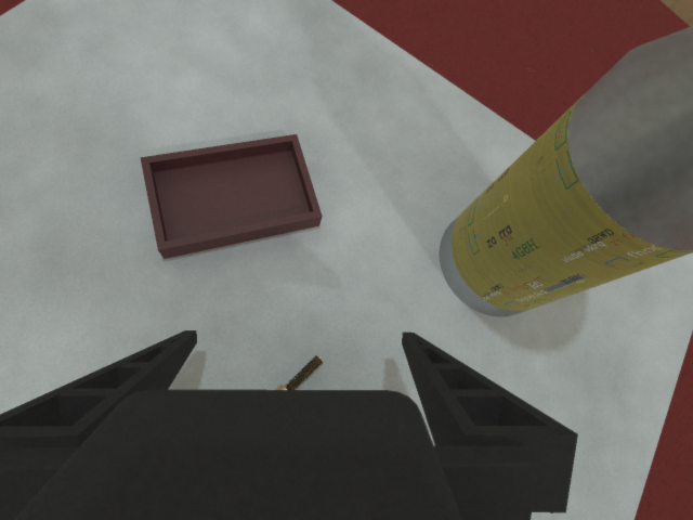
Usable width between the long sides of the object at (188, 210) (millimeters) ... 39 millimeters
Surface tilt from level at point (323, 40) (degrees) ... 0°
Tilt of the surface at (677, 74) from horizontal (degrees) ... 64°
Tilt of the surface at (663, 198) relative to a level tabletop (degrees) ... 89°
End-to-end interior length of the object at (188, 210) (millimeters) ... 66 millimeters
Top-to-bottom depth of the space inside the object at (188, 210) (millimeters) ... 8 millimeters
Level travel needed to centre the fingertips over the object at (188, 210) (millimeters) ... 77 millimeters
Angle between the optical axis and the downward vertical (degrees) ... 22°
